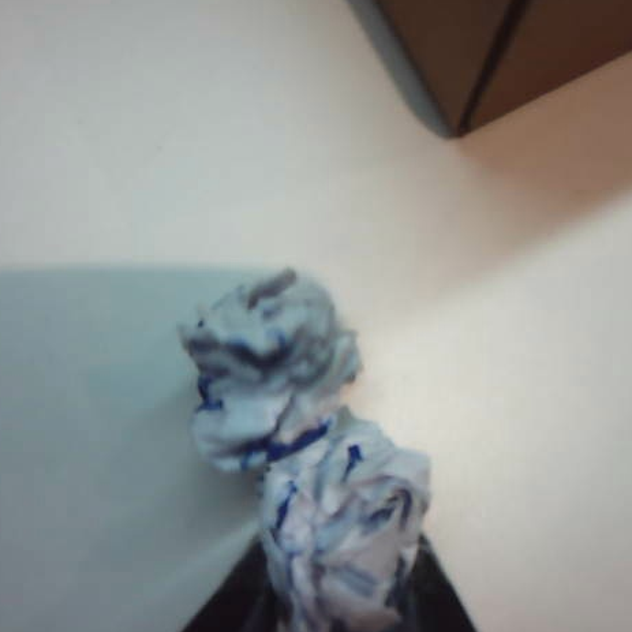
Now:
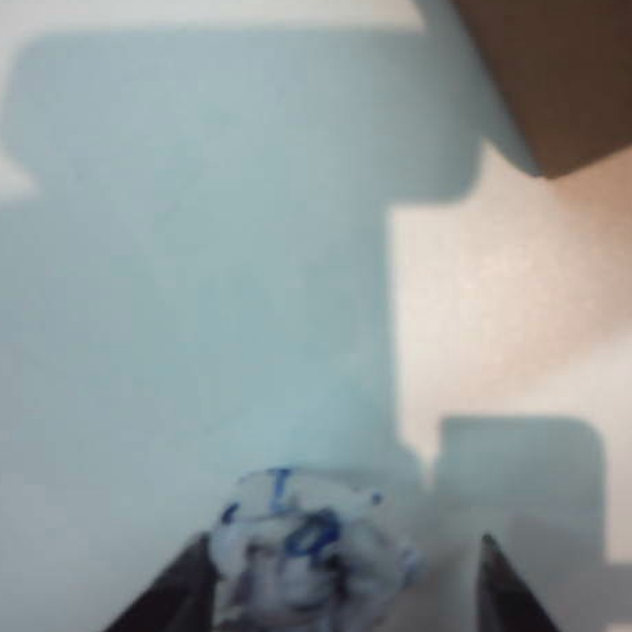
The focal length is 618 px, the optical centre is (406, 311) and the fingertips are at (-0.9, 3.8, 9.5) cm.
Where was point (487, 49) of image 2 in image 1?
[402, 29]
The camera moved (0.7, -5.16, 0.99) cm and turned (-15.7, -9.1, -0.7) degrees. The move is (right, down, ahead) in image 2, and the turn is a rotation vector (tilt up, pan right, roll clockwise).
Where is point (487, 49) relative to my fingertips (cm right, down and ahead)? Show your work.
In image 1: (402, 29)
Lens distortion: small
Corrected for the turn = (402, 29) rotated by (15.7, 9.1, 0.7) degrees = (516, -218)
Parallax in y = -218 - 49 = -267 px
Pixels from centre = -218 - 311 = -529 px
Depth = (focal length * move down - pixels from centre * move ahead) / parallax = (618 * (-5.16) - (-529) * 0.99) / (-267) = (-3188.88 - (-523.71)) / (-267) = -2665.17 / (-267) = 10.0 cm
Right of the camera = (x - centre x) * depth / focal length = (487 - 406) * 10.0 / 618 = 1.3 cm
Down from the camera = (y - centre y) * depth / focal length = (49 - 311) * 10.0 / 618 = -4.2 cm
Offset = (right, down, depth) - fingertips = (1.3, -4.2, 10.0) - (-0.9, 3.8, 9.5) = (2.2, -8.0, 0.5) cm
Is that point where the fingertips would close? no
